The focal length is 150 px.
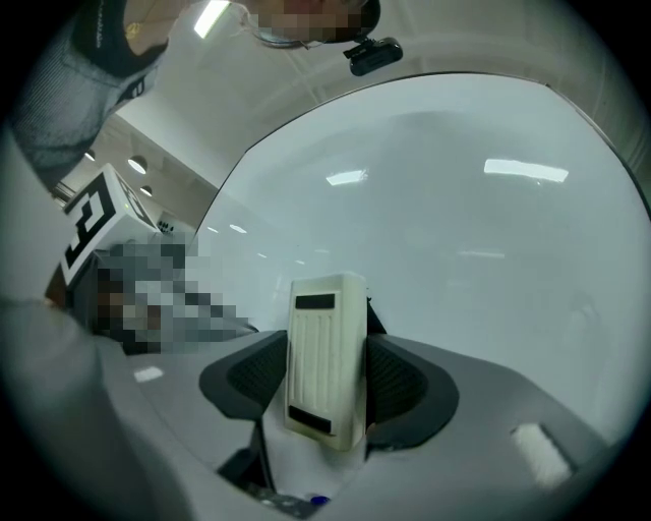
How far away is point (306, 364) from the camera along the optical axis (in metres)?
0.086

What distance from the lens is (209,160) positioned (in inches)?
74.62

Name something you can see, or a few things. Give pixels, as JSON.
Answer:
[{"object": "grey knit sleeve", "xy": [77, 80]}]

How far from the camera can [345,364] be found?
79mm

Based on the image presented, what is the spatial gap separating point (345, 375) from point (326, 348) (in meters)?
0.020

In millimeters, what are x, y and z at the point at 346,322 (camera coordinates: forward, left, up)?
(89, -12, -39)

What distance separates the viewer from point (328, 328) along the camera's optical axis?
91mm

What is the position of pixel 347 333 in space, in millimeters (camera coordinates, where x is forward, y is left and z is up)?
(86, -12, -46)

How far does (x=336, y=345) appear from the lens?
0.085m

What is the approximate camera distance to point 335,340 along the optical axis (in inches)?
3.39

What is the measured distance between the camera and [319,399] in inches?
3.00

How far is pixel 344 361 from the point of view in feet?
0.261
